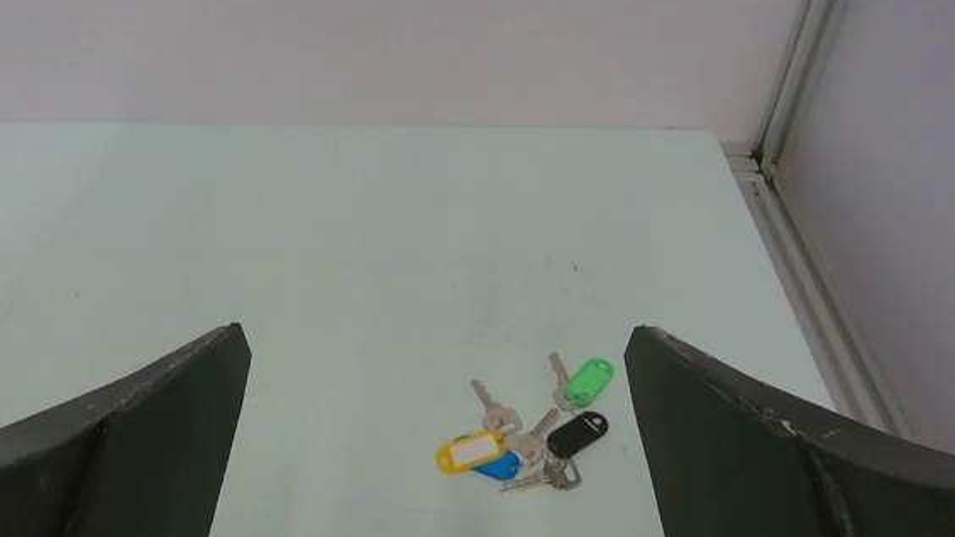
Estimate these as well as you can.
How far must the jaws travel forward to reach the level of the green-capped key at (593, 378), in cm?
16.1 cm
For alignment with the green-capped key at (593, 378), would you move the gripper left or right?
Right
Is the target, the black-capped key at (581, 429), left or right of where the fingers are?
Right
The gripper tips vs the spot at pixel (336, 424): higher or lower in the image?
Higher
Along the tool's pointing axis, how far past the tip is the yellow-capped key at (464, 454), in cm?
9.9 cm
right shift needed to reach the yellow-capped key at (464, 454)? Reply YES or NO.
YES
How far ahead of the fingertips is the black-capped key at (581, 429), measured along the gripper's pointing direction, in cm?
11.8 cm
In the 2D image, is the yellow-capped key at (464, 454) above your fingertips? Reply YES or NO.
NO
